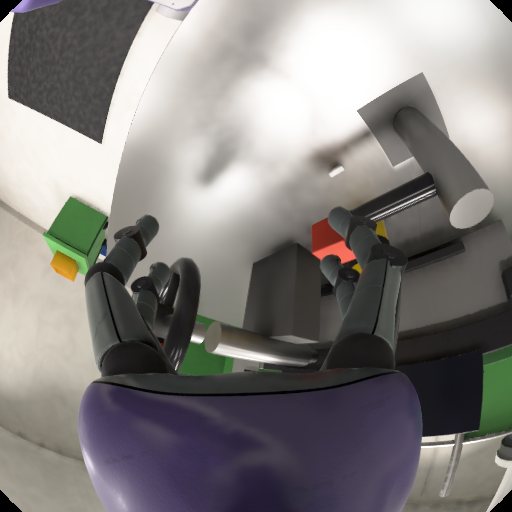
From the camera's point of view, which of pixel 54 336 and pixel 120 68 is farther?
pixel 54 336

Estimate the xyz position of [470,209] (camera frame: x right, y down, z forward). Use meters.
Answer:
(0.154, -0.033, 0.090)

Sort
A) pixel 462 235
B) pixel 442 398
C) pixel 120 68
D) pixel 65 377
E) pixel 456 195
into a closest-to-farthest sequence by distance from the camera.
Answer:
pixel 456 195 < pixel 442 398 < pixel 462 235 < pixel 120 68 < pixel 65 377

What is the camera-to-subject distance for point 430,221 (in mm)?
279

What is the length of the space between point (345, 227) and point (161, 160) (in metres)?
0.275

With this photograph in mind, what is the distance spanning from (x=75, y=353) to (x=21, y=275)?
1.637m

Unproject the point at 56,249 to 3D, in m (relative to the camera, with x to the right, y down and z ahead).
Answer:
(-2.124, -0.069, 1.503)

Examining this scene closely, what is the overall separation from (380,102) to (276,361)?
1.358 feet

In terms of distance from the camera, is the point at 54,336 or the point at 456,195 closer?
the point at 456,195

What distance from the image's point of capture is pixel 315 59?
0.431ft

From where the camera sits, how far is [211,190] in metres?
0.312

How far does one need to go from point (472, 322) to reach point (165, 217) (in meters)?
0.625

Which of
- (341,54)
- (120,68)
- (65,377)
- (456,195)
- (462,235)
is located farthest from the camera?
(65,377)

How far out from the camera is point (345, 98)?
0.161m

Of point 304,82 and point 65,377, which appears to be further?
point 65,377

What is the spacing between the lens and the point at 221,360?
260.2 centimetres

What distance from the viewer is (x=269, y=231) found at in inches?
15.15

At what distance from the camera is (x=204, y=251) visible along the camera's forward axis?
484 mm

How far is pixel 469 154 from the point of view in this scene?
0.500 ft

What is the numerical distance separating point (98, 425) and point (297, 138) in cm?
27.1

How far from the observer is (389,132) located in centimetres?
18.0

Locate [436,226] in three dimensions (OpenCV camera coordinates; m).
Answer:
(0.336, -0.055, 0.285)

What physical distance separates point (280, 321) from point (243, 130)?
11.66 inches
